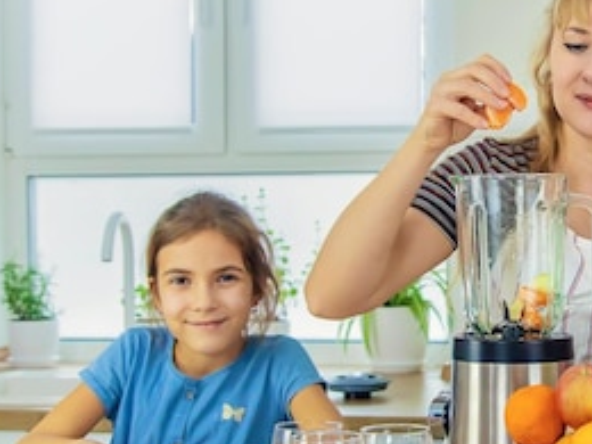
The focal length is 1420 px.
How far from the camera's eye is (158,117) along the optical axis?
11.8 ft

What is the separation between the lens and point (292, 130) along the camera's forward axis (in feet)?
11.4

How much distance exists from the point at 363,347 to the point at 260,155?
21.0 inches

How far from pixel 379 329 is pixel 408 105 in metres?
0.56

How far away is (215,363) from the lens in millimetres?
2044

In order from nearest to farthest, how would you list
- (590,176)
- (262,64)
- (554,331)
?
(554,331) → (590,176) → (262,64)

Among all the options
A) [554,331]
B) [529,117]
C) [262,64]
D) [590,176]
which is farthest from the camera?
[262,64]

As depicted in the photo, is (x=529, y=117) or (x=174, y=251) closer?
(x=174, y=251)

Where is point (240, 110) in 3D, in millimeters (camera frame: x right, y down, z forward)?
(-135, -274, 3520)

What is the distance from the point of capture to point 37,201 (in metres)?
3.74

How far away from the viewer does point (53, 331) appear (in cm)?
355

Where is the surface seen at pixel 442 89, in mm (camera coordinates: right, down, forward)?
(158, -143, 1523)

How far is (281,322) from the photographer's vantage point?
3.23m

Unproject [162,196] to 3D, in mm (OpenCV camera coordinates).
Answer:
(-333, -64, 3649)

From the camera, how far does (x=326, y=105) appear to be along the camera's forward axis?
3.46 meters

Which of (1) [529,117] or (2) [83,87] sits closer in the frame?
(1) [529,117]

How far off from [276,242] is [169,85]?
0.47 metres

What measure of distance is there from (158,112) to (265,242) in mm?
1552

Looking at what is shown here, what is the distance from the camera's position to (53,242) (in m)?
3.74

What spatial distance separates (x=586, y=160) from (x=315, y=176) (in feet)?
5.86

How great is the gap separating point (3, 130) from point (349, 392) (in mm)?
1373

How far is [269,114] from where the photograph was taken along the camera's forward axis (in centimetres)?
350

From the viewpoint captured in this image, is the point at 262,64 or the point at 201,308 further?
the point at 262,64
